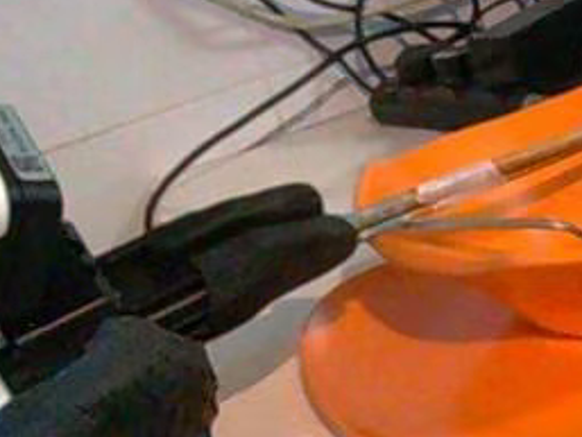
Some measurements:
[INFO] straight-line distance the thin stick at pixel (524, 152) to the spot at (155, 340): 11.7 in
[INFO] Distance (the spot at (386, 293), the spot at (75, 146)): 18.6 in
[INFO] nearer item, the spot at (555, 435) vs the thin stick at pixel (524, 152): the spot at (555, 435)
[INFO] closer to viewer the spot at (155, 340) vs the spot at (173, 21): the spot at (155, 340)
